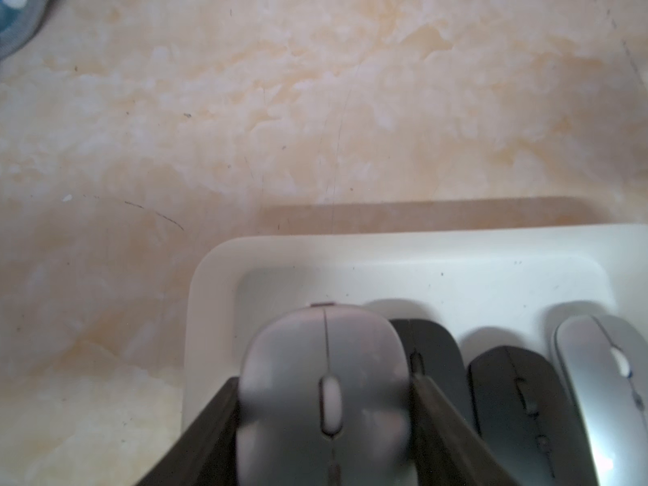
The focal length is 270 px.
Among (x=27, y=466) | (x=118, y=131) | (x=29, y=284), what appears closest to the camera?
(x=27, y=466)

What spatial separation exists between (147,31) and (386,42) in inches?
7.72

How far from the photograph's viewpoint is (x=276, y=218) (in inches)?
7.51

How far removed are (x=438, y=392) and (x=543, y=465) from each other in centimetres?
10.4

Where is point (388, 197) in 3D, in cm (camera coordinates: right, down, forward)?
(4.6, -3.1, 19.5)

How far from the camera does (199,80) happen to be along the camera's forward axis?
0.213m

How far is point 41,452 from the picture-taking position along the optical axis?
6.30 inches

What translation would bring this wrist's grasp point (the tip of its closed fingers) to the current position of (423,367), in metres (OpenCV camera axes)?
(0.053, 0.013, 0.051)

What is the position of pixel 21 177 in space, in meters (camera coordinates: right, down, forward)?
(-0.217, -0.044, 0.195)

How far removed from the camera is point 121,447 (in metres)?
0.161

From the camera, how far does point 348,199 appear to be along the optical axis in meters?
0.194

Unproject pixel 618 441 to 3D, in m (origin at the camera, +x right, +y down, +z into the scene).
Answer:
(0.151, 0.095, 0.140)

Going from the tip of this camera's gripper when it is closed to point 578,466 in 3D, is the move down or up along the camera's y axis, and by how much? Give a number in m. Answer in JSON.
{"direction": "down", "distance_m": 0.054}

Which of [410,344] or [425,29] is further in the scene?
[425,29]

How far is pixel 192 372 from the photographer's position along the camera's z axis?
0.153m

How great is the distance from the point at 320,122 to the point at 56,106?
202mm

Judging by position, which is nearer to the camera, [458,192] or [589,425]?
[589,425]

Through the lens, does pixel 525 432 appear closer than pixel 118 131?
Yes

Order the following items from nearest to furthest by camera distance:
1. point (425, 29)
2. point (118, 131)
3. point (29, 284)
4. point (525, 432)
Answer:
1. point (525, 432)
2. point (29, 284)
3. point (118, 131)
4. point (425, 29)

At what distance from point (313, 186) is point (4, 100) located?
0.246 metres

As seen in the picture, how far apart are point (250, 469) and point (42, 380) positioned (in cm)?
18.2

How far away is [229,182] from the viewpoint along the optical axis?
0.643 feet

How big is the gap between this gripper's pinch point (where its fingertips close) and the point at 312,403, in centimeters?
2.2

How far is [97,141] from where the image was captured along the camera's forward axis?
0.201 metres

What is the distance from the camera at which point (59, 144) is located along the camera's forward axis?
20.1 centimetres

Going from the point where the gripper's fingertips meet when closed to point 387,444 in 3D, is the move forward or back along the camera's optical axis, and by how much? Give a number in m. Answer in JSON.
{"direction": "back", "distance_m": 0.019}

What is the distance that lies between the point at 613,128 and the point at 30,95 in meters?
0.450
